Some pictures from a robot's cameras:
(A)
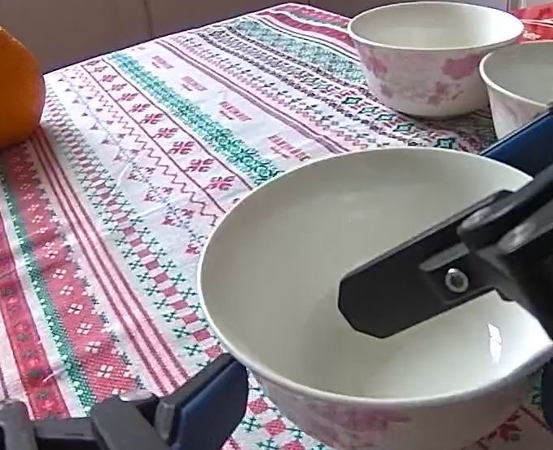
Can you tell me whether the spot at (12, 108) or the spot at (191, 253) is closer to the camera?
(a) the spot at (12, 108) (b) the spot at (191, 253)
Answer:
b
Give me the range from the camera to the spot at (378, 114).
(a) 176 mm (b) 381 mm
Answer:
b
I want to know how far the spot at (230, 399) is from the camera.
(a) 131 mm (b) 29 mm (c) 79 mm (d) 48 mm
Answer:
a
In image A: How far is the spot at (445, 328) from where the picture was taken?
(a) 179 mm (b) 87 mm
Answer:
a
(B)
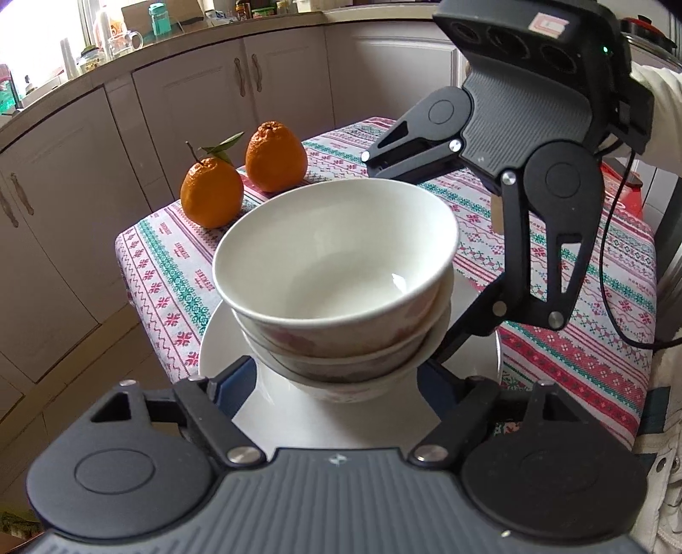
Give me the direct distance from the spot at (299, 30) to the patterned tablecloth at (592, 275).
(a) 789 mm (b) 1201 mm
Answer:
b
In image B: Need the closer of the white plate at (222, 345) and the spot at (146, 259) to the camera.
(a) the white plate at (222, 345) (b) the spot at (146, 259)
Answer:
a
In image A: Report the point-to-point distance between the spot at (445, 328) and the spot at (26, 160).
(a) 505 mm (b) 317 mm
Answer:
b
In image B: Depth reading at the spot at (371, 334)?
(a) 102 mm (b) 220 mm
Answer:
a
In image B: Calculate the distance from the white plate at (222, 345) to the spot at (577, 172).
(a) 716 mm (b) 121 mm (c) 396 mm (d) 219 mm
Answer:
d
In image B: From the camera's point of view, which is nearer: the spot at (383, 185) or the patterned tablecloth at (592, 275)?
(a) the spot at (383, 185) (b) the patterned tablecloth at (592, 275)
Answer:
a
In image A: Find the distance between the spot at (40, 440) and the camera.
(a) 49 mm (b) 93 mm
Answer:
b
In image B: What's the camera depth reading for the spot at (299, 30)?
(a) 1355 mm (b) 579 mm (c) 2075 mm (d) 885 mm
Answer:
d
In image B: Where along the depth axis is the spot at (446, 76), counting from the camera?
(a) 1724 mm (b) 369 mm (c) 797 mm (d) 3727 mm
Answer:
c
